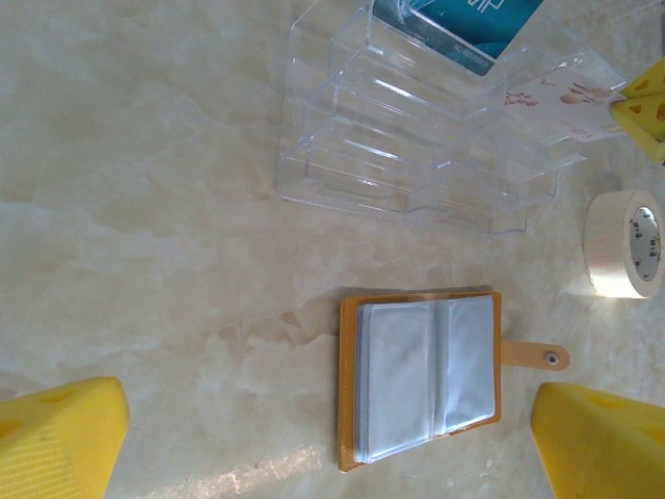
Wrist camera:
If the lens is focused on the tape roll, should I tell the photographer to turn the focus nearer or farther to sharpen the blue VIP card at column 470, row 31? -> nearer
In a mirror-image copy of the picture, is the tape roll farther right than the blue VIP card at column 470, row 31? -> no
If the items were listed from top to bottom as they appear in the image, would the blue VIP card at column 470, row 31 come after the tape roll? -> no
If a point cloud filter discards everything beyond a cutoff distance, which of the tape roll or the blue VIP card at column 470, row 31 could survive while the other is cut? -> the blue VIP card
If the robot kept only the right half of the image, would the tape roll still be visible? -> yes
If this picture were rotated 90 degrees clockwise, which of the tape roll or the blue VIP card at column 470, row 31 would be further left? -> the tape roll
